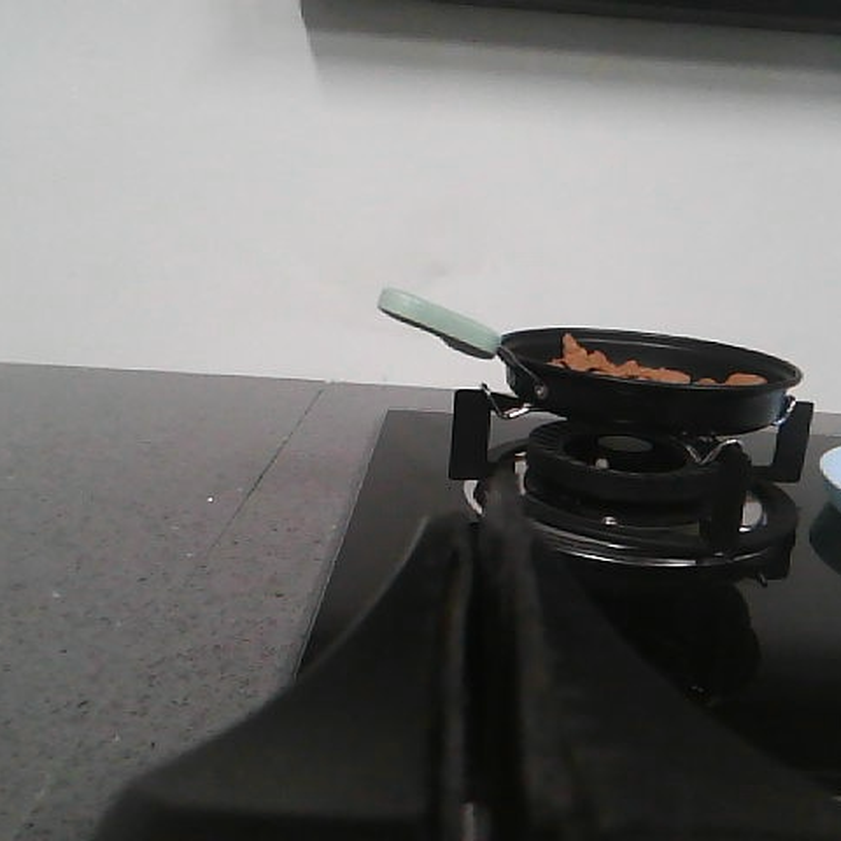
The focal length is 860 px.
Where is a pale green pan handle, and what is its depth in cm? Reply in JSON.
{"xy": [461, 332], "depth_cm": 40.5}
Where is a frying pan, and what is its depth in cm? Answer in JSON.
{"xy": [579, 395], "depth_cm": 41.1}
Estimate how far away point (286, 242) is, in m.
0.72
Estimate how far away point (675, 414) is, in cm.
40.0
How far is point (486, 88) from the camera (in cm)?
69.5
